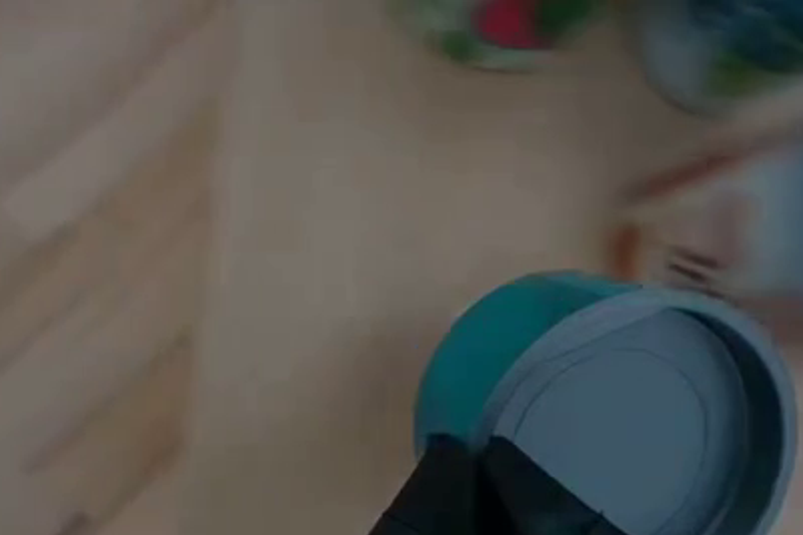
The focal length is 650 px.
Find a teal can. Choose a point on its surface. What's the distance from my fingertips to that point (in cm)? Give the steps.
Where the fingertips would meet: pixel (482, 476), depth ~ 11.0 cm
Teal can: pixel (625, 375), depth ~ 12.6 cm
Ahead = object depth - fingertip depth = 12.6 - 11.0 = 1.6 cm
Right of the fingertips ~ 2.9 cm
Down from the fingertips ~ -1.7 cm
Total distance = sqrt(ahead**2 + right**2 + down**2) = sqrt(1.6**2 + 2.9**2 + (-1.7)**2) = 3.7 cm
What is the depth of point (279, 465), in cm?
14.8
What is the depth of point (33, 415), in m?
0.254
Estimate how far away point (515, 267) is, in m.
0.175
